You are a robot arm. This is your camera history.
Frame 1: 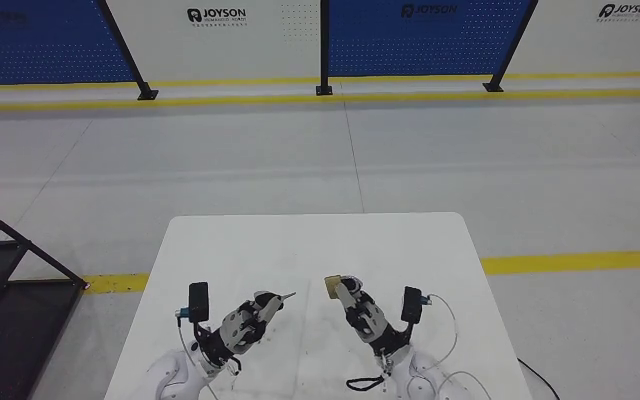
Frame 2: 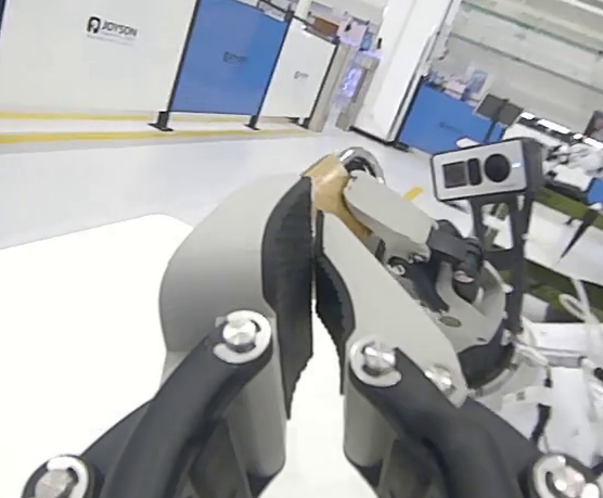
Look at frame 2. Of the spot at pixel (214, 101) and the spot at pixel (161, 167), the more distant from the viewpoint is the spot at pixel (214, 101).
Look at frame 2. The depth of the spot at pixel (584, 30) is 18.0 ft.
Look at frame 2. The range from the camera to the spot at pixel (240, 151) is 12.7 ft.
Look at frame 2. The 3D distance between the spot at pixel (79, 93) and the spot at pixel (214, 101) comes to 4.4 ft.
